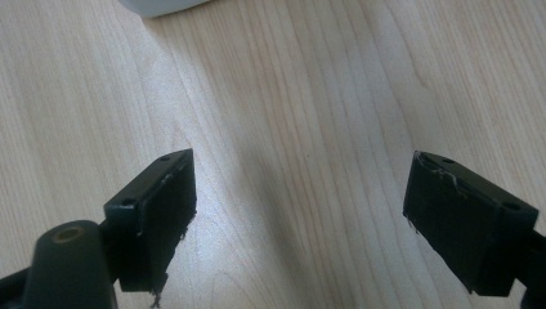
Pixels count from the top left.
distance from the spot at (x=249, y=286) to the spot at (x=538, y=140) (cm)? Leave out the unit.
Answer: 16.5
what depth is the spot at (x=452, y=23) at
(Unit: cm) Leave out the unit.
Answer: 14.4
Is the gap between the camera and the spot at (x=57, y=124) smaller than 8 cm?
Answer: Nope.
i need the depth for the spot at (x=249, y=286)
(Unit: cm) Leave out the unit.
Answer: 14.1
Looking at this photo, what's the depth of the spot at (x=84, y=17) (cm)? Leave out the unit.
Answer: 14.8
What is the distance between the camera and the spot at (x=79, y=97) (cm)? Leave out the unit.
Answer: 14.6
